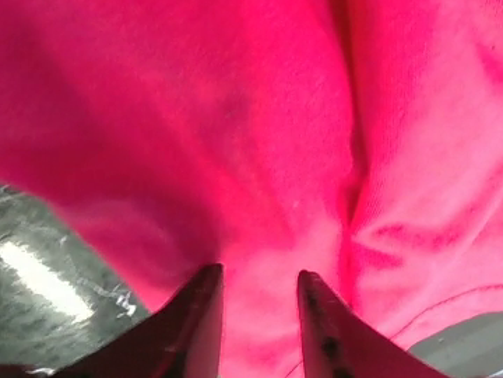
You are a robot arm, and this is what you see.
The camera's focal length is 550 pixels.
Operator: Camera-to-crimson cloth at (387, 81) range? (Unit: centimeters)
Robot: 11.8 cm.
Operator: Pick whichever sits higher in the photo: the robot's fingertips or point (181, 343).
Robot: The robot's fingertips.
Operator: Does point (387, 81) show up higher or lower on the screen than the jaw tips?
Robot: Higher.
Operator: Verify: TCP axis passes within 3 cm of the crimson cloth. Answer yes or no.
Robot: No.
